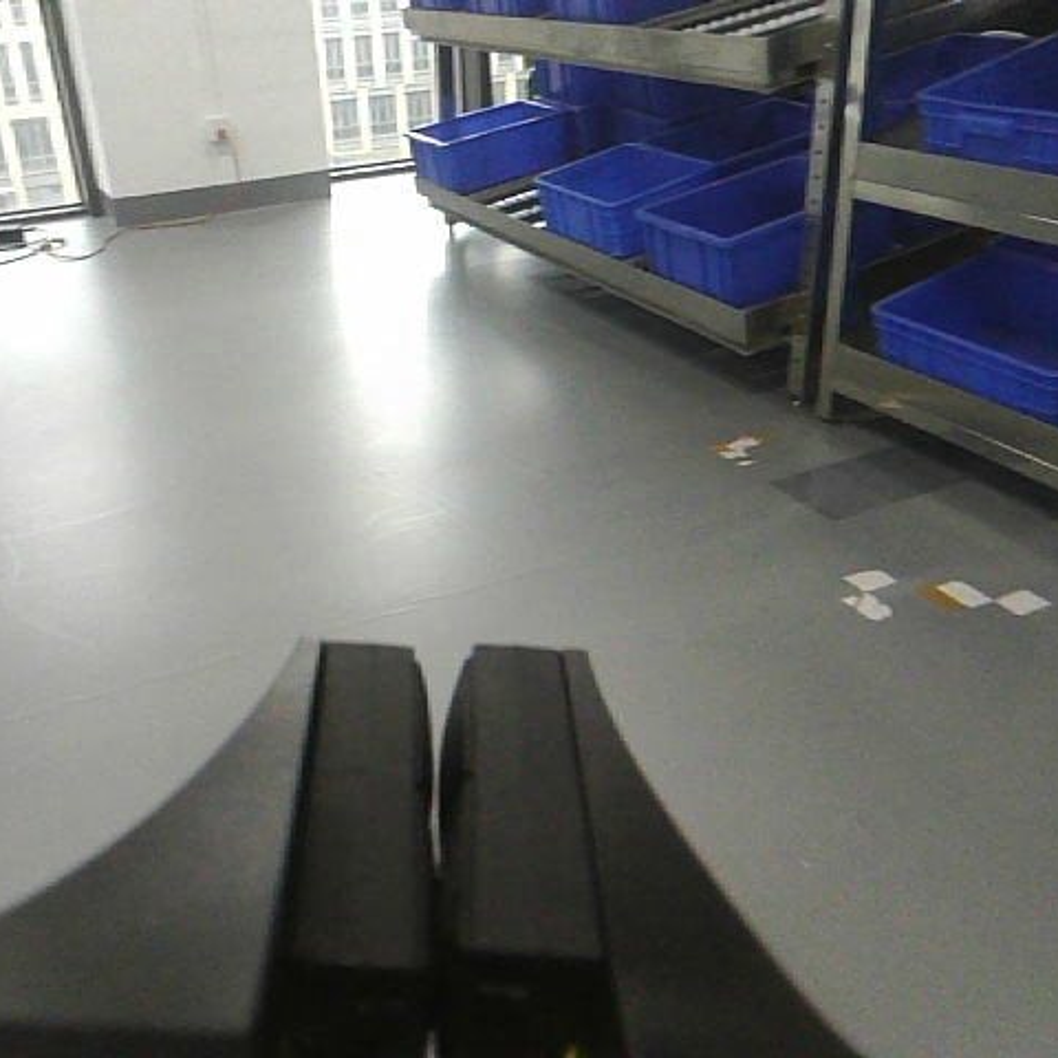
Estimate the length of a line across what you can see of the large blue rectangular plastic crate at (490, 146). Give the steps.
Physical size ≈ 48.7 cm
Edges: (418, 166), (569, 125)
Apparent size = sqrt((569 - 418)^2 + (166 - 125)^2) = 156 px
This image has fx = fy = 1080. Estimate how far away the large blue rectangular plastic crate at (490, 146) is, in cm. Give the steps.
Distance = focal length * physical size / apparent size = 1080 * 48.7 / 156 = 337.2 cm
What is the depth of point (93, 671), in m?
1.650
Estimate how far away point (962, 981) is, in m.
1.082
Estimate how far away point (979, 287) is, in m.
2.066
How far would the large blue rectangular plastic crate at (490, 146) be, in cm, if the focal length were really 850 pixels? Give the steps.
Distance = focal length * physical size / apparent size = 850 * 48.7 / 156 = 265.4 cm
